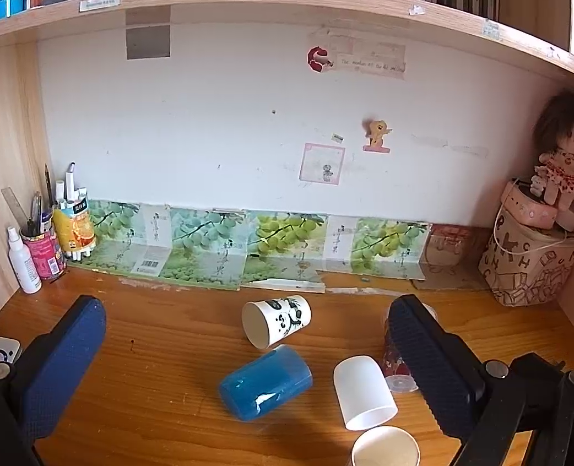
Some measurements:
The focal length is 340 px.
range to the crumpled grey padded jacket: Not found
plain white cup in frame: Yes
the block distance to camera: No block in view
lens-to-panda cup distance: 0.453 metres
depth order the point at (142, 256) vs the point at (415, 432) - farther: The point at (142, 256)
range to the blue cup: 0.365 metres
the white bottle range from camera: 0.456 metres
